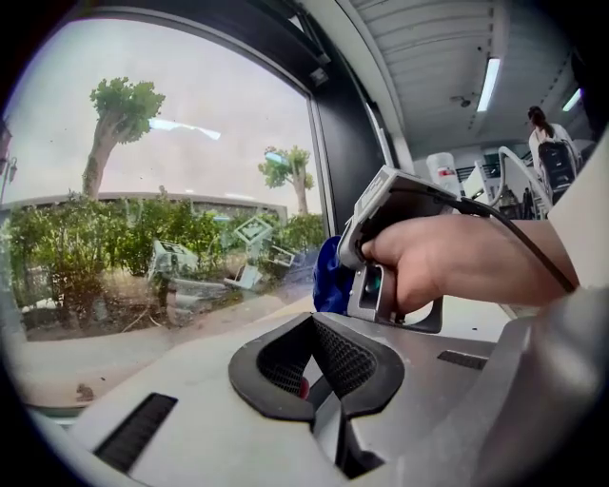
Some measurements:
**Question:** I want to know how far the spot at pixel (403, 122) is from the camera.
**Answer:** 2.130 metres

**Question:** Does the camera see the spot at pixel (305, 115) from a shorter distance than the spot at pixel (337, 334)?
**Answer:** no

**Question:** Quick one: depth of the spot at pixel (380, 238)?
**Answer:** 0.125 metres

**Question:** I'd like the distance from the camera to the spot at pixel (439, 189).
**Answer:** 0.092 metres

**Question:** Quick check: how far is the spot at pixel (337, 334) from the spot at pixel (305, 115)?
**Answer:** 0.450 metres

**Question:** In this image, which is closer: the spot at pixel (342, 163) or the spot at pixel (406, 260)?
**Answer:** the spot at pixel (406, 260)

